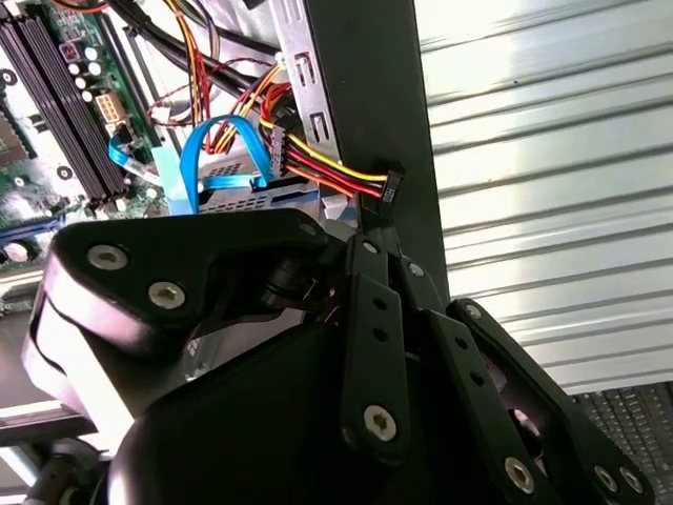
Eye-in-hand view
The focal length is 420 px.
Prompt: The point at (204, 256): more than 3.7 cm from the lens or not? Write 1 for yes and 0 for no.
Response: 1

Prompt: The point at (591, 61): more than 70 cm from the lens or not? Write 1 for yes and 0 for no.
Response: 0

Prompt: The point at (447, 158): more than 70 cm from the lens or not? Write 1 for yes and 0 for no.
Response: 0

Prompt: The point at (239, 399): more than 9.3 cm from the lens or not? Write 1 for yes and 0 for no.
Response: 0

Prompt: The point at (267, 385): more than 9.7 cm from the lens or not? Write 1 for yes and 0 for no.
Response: 0

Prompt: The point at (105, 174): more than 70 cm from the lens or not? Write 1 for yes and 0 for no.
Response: 0

